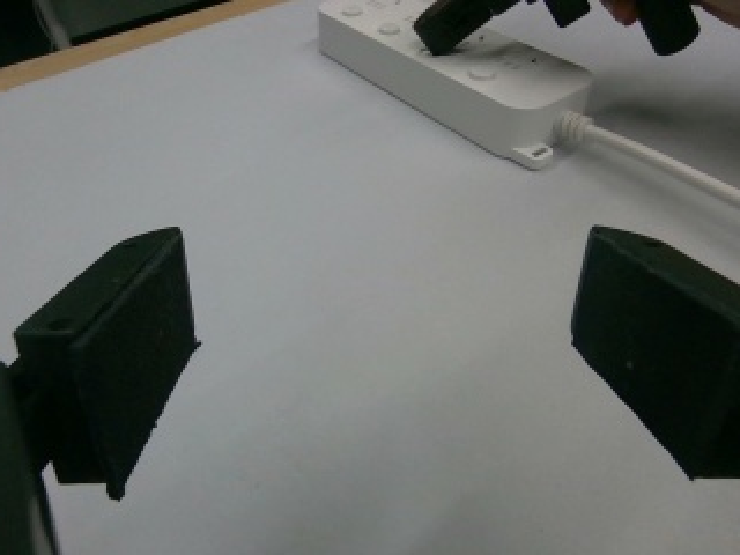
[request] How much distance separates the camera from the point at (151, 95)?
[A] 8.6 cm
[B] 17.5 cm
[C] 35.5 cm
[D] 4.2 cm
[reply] C
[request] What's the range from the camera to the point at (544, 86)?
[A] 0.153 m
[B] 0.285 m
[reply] B
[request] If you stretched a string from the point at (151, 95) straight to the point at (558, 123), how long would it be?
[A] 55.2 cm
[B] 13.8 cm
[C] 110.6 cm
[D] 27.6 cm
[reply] D
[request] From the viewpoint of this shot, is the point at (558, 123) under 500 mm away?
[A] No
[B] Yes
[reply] B
